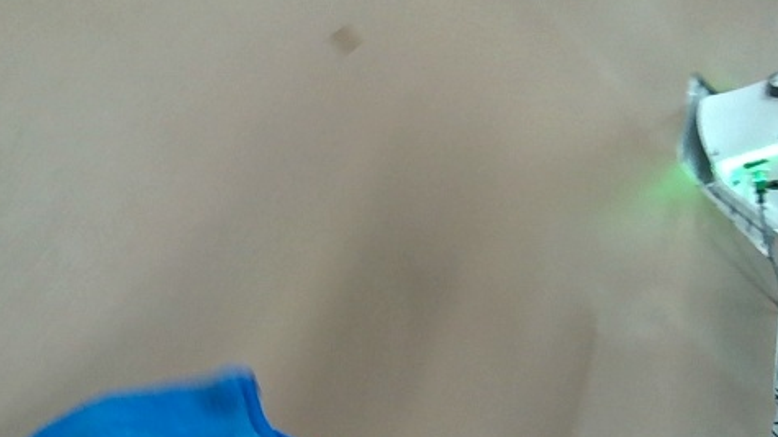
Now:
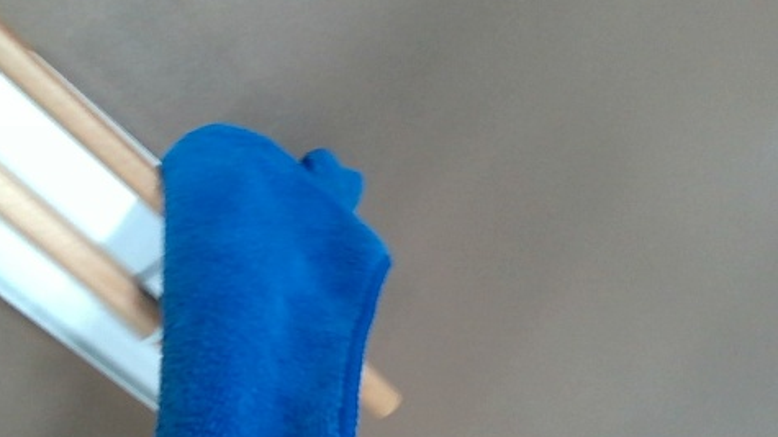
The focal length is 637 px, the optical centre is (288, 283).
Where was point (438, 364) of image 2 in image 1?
out of view
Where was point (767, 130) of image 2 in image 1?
[454, 403]
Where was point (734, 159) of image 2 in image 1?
out of view
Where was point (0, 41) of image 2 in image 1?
out of view
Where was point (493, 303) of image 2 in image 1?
out of view
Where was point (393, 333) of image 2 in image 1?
out of view
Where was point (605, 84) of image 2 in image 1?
out of view
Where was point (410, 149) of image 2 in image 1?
out of view
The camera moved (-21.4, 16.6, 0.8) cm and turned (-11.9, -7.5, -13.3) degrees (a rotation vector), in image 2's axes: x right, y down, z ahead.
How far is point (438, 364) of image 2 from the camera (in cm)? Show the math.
In image 1: out of view, so can't triangulate
Estimated depth ≈ 43.1 cm
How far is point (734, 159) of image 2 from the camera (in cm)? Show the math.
In image 1: out of view, so can't triangulate
Estimated depth ≈ 54.0 cm
